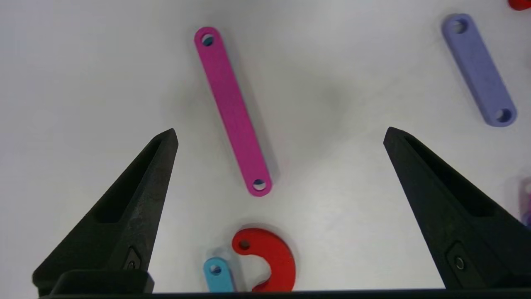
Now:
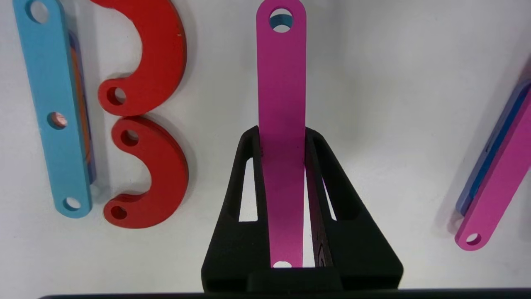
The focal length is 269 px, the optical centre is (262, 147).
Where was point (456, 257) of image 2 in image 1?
out of view
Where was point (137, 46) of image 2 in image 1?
[260, 266]
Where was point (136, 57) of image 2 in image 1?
[260, 272]
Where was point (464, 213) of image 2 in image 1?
out of view
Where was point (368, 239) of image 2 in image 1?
on the gripper
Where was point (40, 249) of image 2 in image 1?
out of view
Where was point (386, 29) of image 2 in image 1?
[407, 212]
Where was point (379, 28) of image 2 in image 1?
[402, 213]
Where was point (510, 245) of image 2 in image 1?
out of view
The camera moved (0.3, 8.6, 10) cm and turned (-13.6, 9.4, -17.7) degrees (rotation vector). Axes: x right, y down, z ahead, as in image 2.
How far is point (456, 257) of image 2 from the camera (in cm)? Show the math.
Same point in image 1: out of view, so can't triangulate
Depth ≈ 18.9 cm
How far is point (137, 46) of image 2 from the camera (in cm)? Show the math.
Same point in image 1: (260, 266)
Lens distortion: small
With the camera's turn undone = (260, 266) rotated by (13.6, -9.4, 17.7) degrees = (192, 186)
Parallax in y = 186 - 46 = 140 px
Pixels from centre = 186 - 147 = 39 px
Depth = (focal length · move down - pixels from centre · move ahead) / parallax = (269 · 8.6 - 39 · 10) / 140 = (2313.4 - 390) / 140 = 1923.4 / 140 = 13.7 cm
